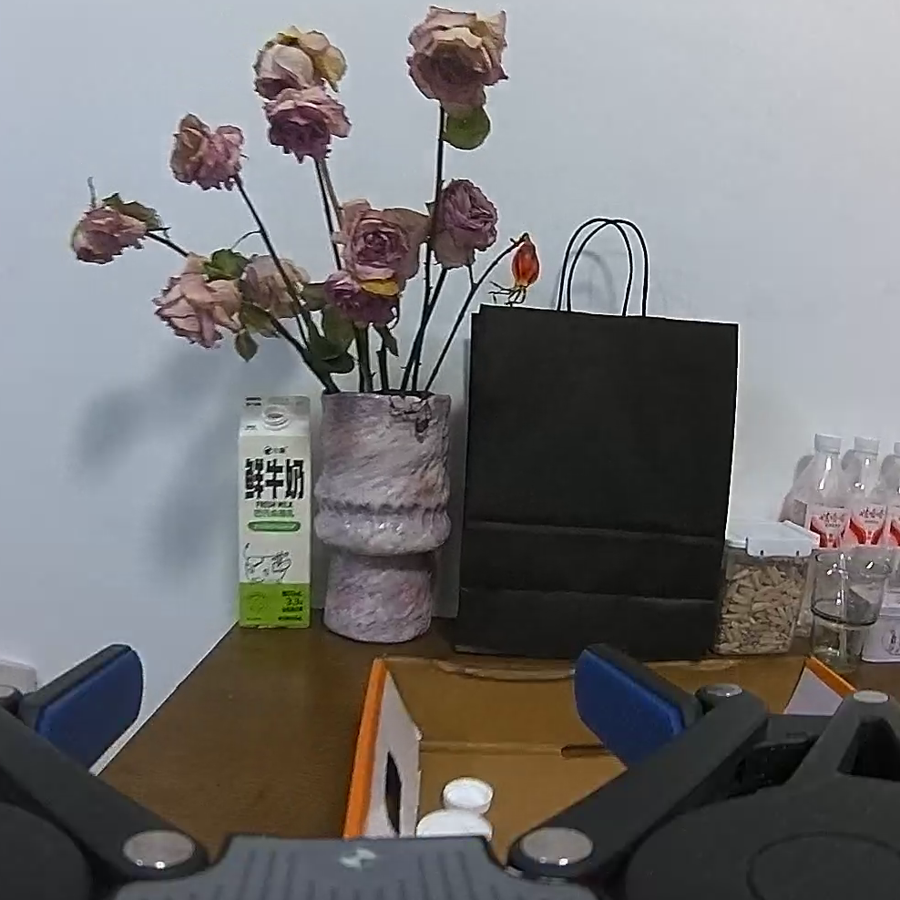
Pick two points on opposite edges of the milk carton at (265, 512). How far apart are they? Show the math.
Actual size ≈ 7.2 cm
Edge pixels: (239, 512), (311, 513)
Size in the image = √((311 − 239)² + (513 − 512)²) = 72 px
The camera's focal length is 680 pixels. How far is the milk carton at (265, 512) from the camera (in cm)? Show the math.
Depth = focal length × actual size ÷ size in the image = 680 × 7.2 ÷ 72 = 68.0 cm
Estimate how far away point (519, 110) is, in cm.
66.2
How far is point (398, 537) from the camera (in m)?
0.629
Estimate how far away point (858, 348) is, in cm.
63.1
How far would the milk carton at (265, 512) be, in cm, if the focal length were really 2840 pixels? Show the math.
Depth = focal length × actual size ÷ size in the image = 2840 × 7.2 ÷ 72 = 284.0 cm
